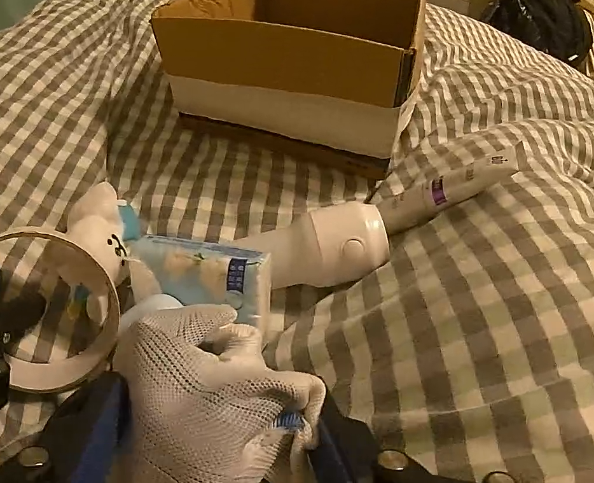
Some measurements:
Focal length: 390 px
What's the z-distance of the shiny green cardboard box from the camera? Not found
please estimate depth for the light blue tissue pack 17.5 centimetres
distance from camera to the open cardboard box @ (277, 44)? 22.1 centimetres
